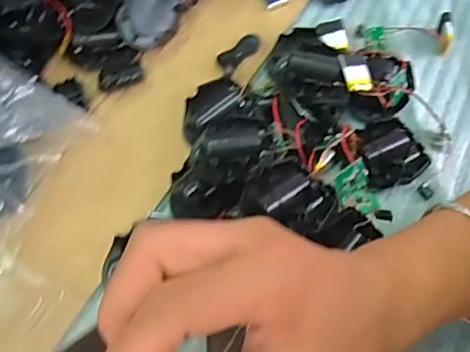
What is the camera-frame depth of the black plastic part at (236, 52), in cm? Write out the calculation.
Edge pixels: (220, 66), (259, 38)
Real size across the line of sight ≈ 4.2 cm
Size in the image = sqrt((259 - 220)^2 + (66 - 38)^2) = 48 px
Focal length ≈ 540 px
Distance from the camera = focal length * real size / size in the image = 540 * 4.2 / 48 = 47.2 cm
